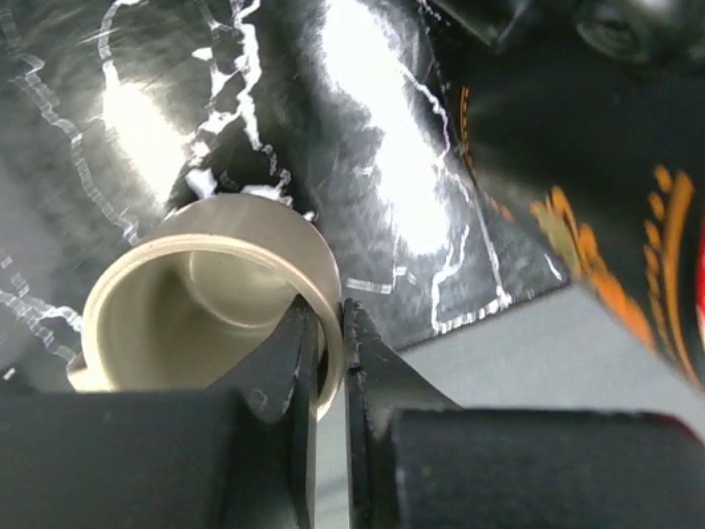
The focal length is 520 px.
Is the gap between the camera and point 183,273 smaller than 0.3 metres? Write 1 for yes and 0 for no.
1
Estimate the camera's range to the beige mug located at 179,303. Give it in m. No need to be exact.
0.17
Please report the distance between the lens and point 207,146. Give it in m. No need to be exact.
0.17
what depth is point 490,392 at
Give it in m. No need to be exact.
0.22
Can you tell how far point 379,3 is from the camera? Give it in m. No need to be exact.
0.15
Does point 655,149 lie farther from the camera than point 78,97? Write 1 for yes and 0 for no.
0
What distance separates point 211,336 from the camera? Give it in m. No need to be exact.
0.18
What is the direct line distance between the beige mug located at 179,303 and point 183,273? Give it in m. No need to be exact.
0.01
